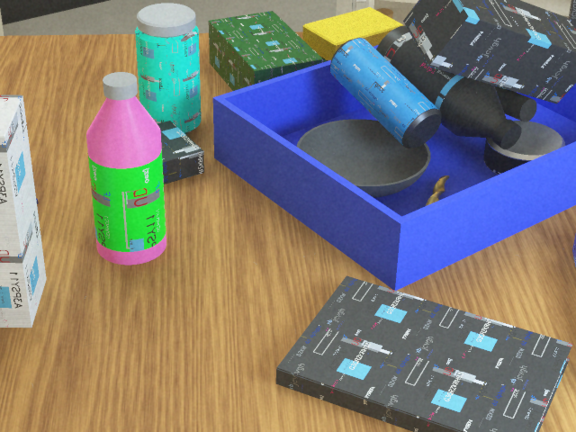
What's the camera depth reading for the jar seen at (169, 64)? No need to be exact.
120 cm
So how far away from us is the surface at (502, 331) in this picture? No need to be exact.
94 cm
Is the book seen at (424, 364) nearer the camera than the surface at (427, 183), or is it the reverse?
The book seen at (424, 364)
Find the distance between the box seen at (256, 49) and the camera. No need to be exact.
131 cm
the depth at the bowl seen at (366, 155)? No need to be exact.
121 cm
